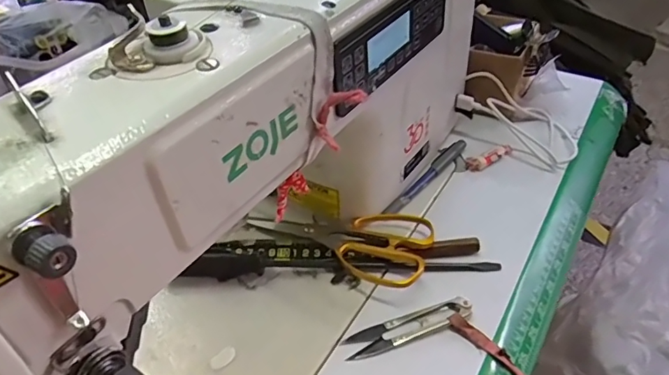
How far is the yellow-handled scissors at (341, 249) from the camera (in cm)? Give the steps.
Opposite edges: (248, 224), (431, 224)
Physical span across the line of sight ≈ 16.2 cm
Span in pixels = 431 − 248 = 183 px
Focal length ≈ 500 px
Depth = focal length × physical span / span in pixels = 500 × 16.2 / 183 = 44.3 cm
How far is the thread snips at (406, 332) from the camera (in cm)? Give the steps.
Opposite edges: (346, 358), (471, 311)
Physical span across the line of sight ≈ 10.1 cm
Span in pixels = √((471 − 346)² + (358 − 311)²) = 134 px
Depth = focal length × physical span / span in pixels = 500 × 10.1 / 134 = 37.7 cm
